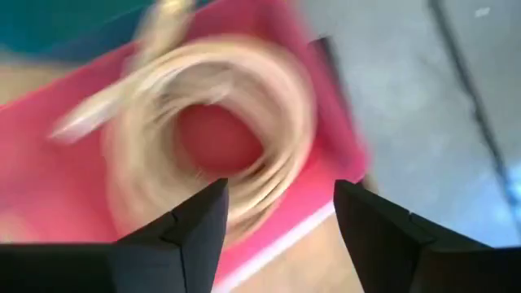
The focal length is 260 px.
Q1. For the coil at (x=212, y=130), what's the left/right correction for the gripper?
A1. It's 5.3 centimeters left.

Q2. Along the tool's pointing axis, how far past the tip is the coil at (x=212, y=130)?
A2. Around 12.6 centimeters to go.

